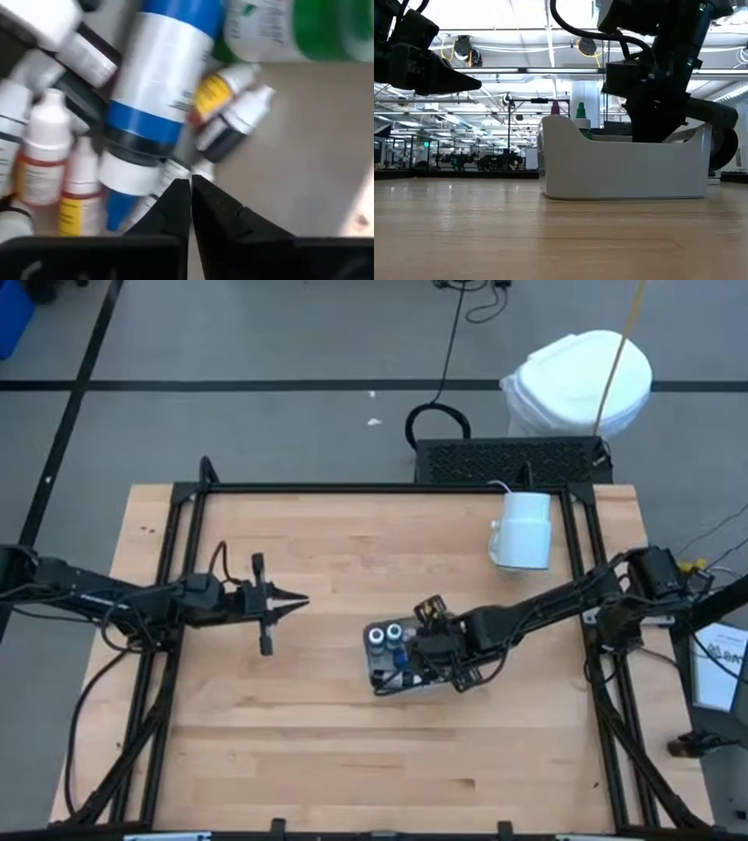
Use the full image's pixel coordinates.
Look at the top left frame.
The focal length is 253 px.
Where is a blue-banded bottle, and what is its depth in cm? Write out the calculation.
Pixel: (152, 86)
Edges: (109, 96), (186, 121)
Size in the image = √((186 - 109)² + (121 - 96)²) = 81 px
Physical size ≈ 3.3 cm
Depth = focal length × physical size / size in the image = 253 × 3.3 / 81 = 10.3 cm
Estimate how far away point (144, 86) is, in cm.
9.4
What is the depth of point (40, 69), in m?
0.090
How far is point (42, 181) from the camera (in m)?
0.101
